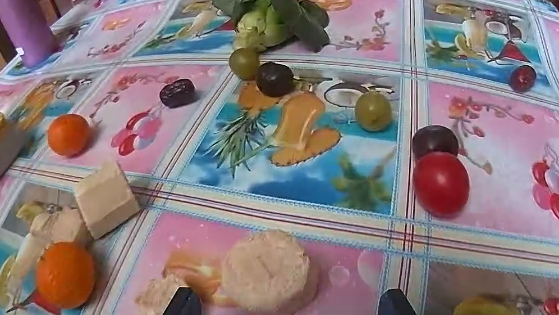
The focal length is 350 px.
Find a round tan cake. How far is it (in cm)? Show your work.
Pixel: (267, 271)
Opposite edges: (266, 311), (274, 230)
Size in the image = √((274 - 266)² + (311 - 230)²) = 81 px
Real size ≈ 3.2 cm
Depth = focal length × real size / size in the image = 350 × 3.2 / 81 = 13.8 cm
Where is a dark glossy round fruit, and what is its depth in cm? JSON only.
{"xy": [430, 139], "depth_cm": 17.4}
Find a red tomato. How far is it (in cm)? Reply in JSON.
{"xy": [439, 175], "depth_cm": 15.3}
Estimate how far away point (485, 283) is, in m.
0.14
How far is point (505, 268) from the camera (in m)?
0.14
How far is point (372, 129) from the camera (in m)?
0.20
